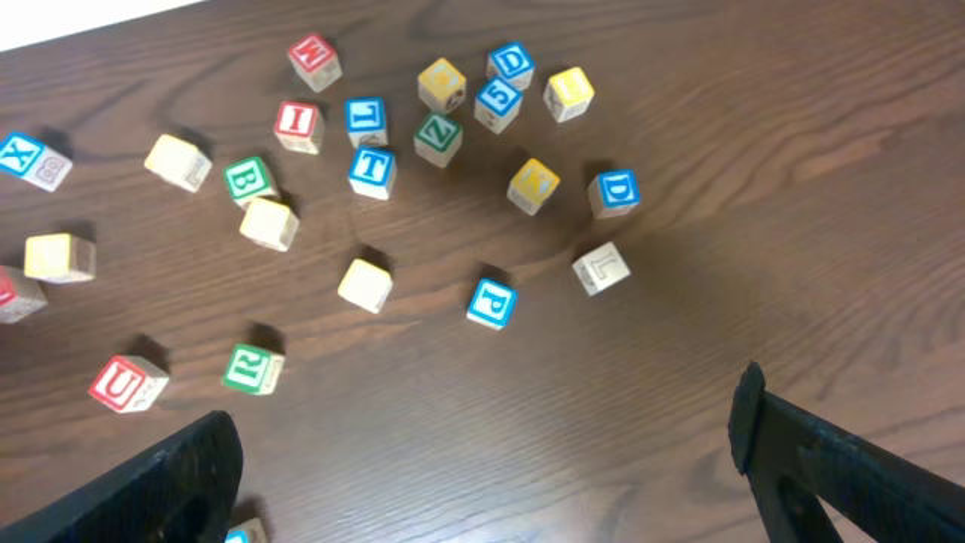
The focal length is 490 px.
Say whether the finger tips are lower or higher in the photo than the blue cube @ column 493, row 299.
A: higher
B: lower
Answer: B
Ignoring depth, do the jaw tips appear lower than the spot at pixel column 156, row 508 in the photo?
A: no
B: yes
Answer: A
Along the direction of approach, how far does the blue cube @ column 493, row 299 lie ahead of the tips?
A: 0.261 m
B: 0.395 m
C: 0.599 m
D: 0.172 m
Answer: A
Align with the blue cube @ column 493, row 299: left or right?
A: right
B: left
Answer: A
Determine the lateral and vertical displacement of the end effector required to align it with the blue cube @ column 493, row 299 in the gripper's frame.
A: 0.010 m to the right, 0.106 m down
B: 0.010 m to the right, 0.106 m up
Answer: A
